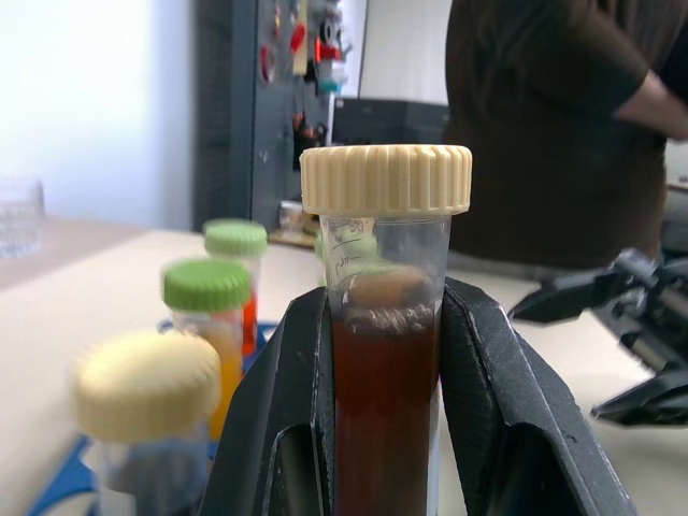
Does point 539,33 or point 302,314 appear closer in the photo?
point 302,314

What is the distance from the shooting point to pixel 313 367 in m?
0.066

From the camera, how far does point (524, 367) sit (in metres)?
0.064

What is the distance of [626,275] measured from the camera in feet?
0.775

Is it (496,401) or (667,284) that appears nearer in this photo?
(496,401)

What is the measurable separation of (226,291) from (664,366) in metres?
0.236

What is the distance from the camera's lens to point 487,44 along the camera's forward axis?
0.574m

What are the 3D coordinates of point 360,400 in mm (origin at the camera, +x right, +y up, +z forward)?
(3, -29, 87)

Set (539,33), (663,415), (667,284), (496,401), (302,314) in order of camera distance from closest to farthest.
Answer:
1. (496,401)
2. (302,314)
3. (663,415)
4. (667,284)
5. (539,33)

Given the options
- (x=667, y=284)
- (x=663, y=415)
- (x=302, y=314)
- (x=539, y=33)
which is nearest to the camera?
(x=302, y=314)

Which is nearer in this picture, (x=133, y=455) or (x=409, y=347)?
(x=409, y=347)

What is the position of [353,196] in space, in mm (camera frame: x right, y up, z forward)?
(2, 11, 76)

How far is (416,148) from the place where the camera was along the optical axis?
0.074 meters

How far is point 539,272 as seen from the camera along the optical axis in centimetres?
65.7

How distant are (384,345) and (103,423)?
0.077 meters

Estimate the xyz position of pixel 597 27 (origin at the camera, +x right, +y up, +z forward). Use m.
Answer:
(0.301, 0.275, 0.503)

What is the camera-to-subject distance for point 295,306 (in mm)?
83

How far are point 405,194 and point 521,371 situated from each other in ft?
0.111

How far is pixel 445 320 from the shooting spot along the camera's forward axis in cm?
8.6

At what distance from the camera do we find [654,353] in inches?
9.36

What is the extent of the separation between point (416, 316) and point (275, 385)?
31mm

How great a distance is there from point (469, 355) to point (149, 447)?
0.091 meters

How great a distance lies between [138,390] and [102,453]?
25 millimetres
